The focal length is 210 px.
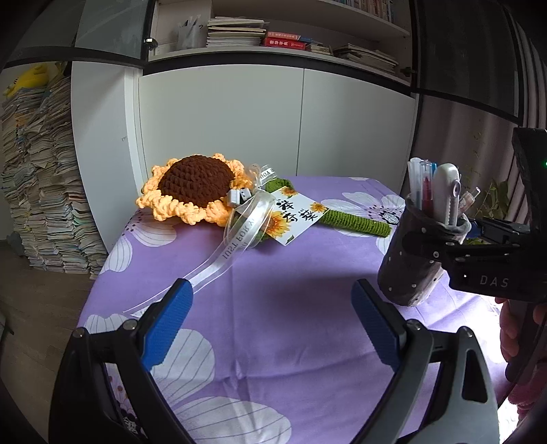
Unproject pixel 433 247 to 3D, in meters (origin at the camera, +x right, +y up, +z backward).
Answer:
(0.118, -0.018, -0.123)

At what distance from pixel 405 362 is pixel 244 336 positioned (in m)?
0.145

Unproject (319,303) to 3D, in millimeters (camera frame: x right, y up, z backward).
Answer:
(45, -81, -199)

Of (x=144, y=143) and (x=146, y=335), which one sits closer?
(x=146, y=335)

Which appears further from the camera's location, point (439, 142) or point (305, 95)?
point (439, 142)

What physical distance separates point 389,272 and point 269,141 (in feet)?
1.864

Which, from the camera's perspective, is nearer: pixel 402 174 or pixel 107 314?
pixel 107 314

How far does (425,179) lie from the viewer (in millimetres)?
130

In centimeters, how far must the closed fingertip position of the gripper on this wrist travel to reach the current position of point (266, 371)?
8.4

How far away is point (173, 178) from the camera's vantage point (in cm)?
29.0

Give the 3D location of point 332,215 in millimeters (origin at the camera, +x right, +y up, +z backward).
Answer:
(86, 11, -307)

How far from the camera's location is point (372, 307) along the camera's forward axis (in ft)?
0.279

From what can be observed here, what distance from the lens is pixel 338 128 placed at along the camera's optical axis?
0.654 meters

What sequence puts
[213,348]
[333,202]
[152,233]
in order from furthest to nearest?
[333,202], [152,233], [213,348]

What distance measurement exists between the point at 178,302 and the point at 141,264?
181mm

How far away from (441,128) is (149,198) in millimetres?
1002

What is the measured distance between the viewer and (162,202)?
26.6 cm

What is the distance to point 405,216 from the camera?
153 mm

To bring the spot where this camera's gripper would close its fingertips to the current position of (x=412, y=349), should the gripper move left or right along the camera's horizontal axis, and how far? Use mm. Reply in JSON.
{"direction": "right", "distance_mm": 49}

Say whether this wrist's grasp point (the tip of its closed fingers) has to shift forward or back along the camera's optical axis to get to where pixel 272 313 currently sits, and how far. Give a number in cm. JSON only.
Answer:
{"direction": "forward", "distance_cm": 5.6}

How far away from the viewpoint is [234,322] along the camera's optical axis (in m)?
0.175

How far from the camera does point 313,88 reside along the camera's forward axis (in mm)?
562

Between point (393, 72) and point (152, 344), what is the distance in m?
1.107

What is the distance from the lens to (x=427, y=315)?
174mm

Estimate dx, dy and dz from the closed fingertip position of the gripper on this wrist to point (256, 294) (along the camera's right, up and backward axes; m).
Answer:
(-0.018, -0.038, -0.077)

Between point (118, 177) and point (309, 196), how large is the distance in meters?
0.580

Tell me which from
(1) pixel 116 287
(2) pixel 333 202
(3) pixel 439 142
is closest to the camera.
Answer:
(1) pixel 116 287
